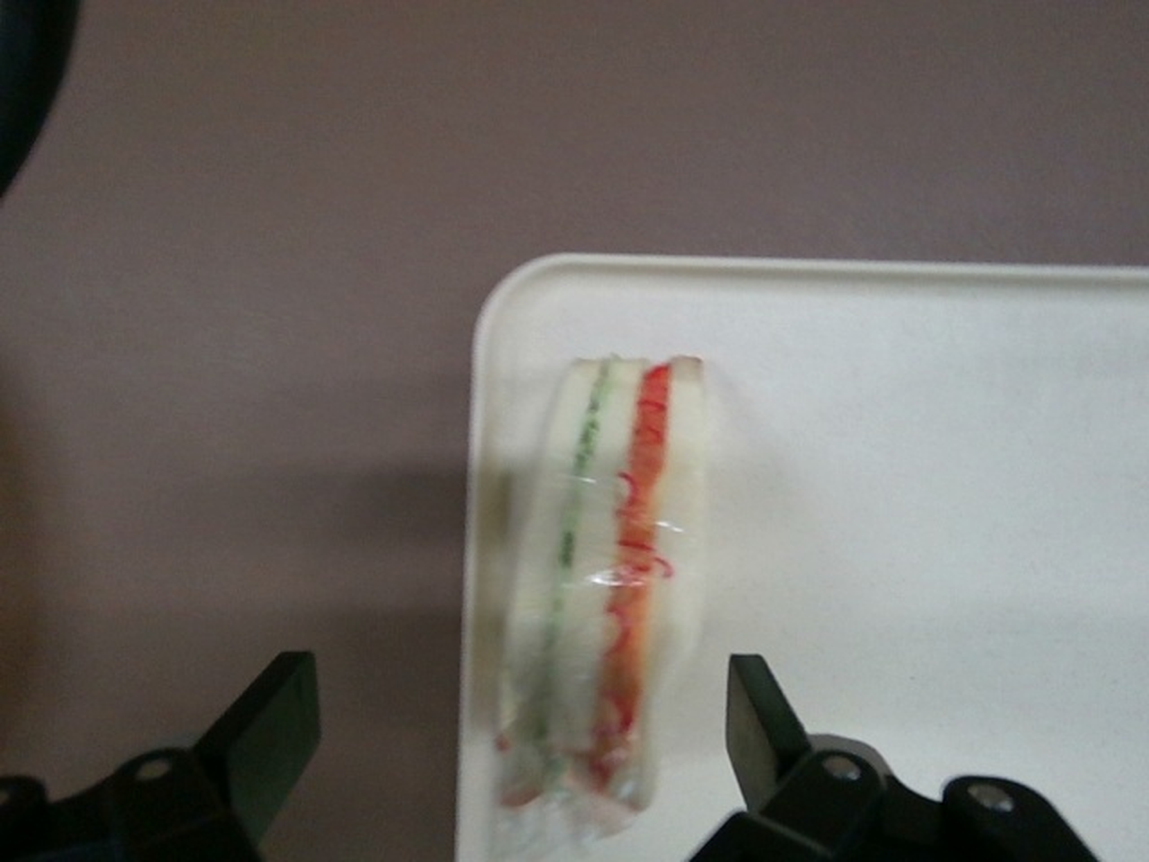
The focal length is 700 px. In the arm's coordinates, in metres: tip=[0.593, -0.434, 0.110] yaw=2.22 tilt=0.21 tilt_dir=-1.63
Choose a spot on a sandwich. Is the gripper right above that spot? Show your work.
Sandwich: at (600, 575)
Where the gripper would land: (568, 600)
Gap right in the image ≈ 0.010 m
Gap up in the image ≈ 0.007 m
Image right, in the arm's axes = (cos(yaw), sin(yaw)) = (cos(2.22), sin(2.22)) = (-0.605, 0.797)
Image up, in the arm's axes = (-sin(yaw), cos(yaw)) = (-0.797, -0.605)
Move = gap right × image right + gap up × image up = 0.010 × (-0.605, 0.797) + 0.007 × (-0.797, -0.605) = (-0.012, 0.004) m
New position = tip + move = (0.593, -0.434) + (-0.012, 0.004) = (0.581, -0.430) m
Length of the move = √((-0.012)² + 0.004²) = 0.013 m
Lined up (within 0.02 m)? 0.013 < 0.02, so yes
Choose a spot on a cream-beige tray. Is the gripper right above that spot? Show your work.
Cream-beige tray: at (934, 467)
Where the gripper would land: (568, 600)
Gap right in the image ≈ 0.125 m
Gap up in the image ≈ 0.038 m
Image right, in the arm's axes = (cos(yaw), sin(yaw)) = (cos(2.22), sin(2.22)) = (-0.605, 0.797)
Image up, in the arm's axes = (-sin(yaw), cos(yaw)) = (-0.797, -0.605)
Move = gap right × image right + gap up × image up = 0.125 × (-0.605, 0.797) + 0.038 × (-0.797, -0.605) = (-0.106, 0.077) m
New position = tip + move = (0.593, -0.434) + (-0.106, 0.077) = (0.487, -0.357) m
Length of the move = √((-0.106)² + 0.077²) = 0.131 m
Lined up (within 0.02 m)? 0.131 ≥ 0.02, so no
